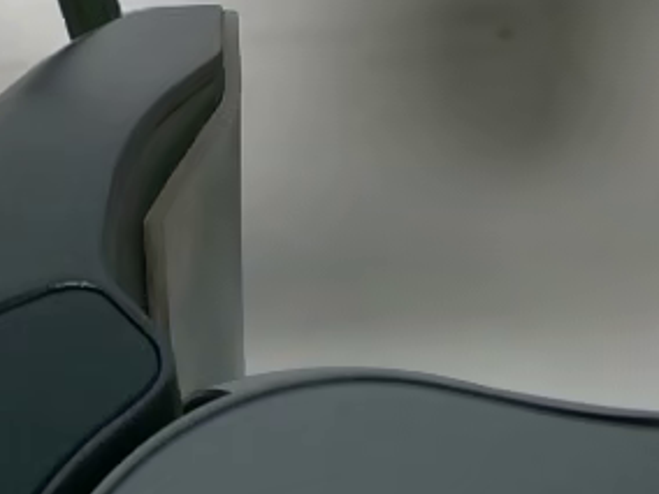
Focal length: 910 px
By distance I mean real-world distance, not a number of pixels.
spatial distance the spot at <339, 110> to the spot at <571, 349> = 0.15 m
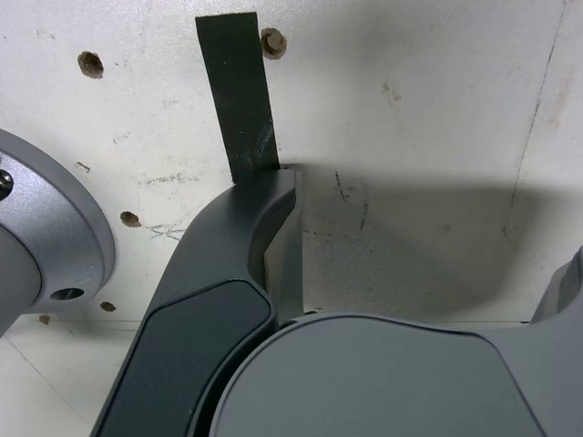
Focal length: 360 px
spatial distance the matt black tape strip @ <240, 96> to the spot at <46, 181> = 0.08 m
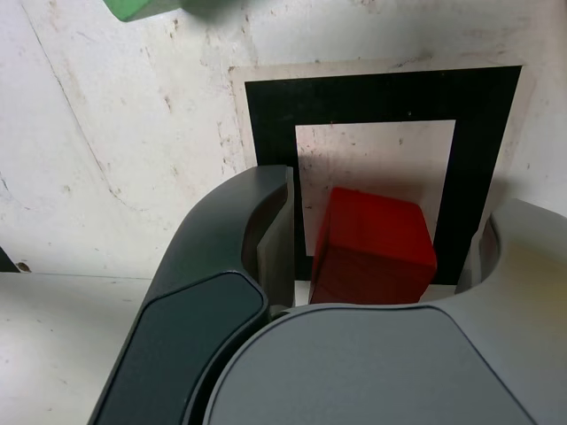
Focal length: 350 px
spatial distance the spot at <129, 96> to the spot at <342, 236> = 0.10 m
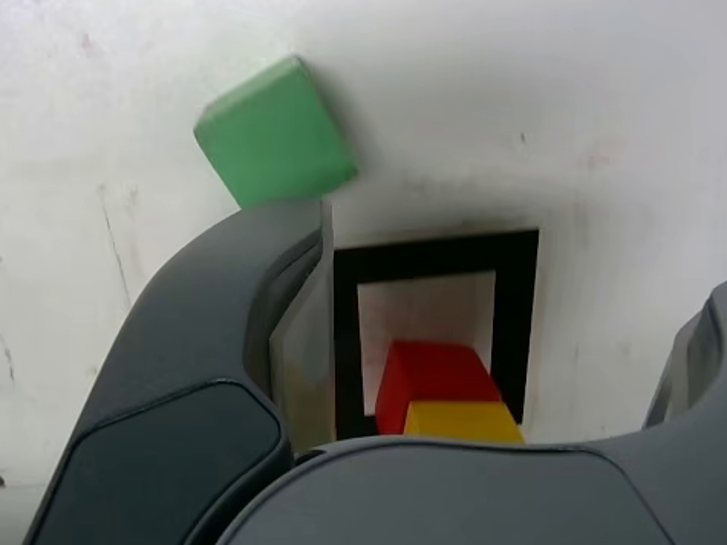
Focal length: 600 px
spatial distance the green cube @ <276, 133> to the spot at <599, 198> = 0.15 m
